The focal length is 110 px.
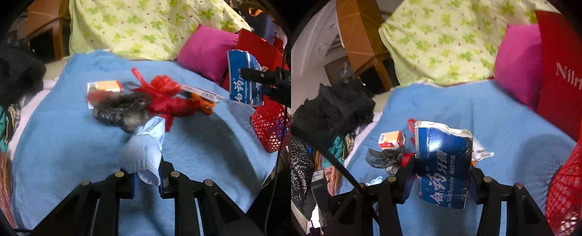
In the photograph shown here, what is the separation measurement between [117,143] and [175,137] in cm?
10.0

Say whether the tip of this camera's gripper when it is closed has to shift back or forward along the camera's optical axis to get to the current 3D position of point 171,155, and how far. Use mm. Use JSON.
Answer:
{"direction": "forward", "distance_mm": 38}

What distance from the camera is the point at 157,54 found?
706 millimetres

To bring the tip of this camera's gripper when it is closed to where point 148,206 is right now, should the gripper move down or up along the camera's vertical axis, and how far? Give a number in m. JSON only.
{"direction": "down", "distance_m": 0.066}

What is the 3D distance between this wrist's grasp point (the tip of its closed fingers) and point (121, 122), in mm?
75

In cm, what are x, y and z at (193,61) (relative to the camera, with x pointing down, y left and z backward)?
(-33.6, -25.8, -48.8)

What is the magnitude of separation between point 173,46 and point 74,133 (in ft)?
3.069

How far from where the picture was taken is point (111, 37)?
585 millimetres

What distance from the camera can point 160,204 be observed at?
113 mm

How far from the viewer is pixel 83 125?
0.202m

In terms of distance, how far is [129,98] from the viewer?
191mm

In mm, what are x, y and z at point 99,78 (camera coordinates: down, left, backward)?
(-171, 171, -369)

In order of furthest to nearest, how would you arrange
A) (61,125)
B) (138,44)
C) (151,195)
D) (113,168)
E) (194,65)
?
(138,44) > (194,65) > (61,125) > (113,168) > (151,195)

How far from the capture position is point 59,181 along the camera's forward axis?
11.6 cm

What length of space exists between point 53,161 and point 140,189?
0.507ft

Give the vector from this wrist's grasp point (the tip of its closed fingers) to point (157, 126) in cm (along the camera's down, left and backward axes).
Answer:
(-3.2, -1.5, -0.3)

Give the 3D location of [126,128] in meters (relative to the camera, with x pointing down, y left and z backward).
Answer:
(0.007, 0.031, -0.184)

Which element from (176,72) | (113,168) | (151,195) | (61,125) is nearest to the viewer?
(151,195)

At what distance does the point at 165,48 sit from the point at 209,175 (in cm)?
89.2

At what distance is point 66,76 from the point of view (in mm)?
377

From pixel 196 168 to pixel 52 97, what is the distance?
1.472 ft

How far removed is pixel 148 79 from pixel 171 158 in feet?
0.933

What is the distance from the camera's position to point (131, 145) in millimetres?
95

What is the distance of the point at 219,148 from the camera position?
0.579 feet

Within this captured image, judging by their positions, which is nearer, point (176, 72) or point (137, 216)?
point (137, 216)

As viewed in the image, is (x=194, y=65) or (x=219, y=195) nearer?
(x=219, y=195)

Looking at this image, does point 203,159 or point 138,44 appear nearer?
point 203,159
